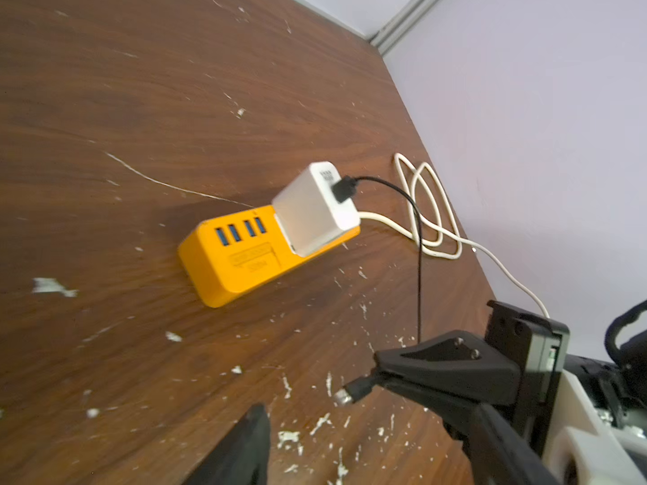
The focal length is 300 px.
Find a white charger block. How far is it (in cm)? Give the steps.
Pixel: (314, 218)
Endpoints: (297, 176), (330, 241)
Apparent size = √((330 - 297)² + (241 - 176)²) = 73 px
True size ≈ 5.0 cm
Distance = focal length · true size / apparent size = 300 · 5.0 / 73 = 20.5 cm
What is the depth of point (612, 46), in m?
0.485
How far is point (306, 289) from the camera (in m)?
0.270
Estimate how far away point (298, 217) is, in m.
0.224
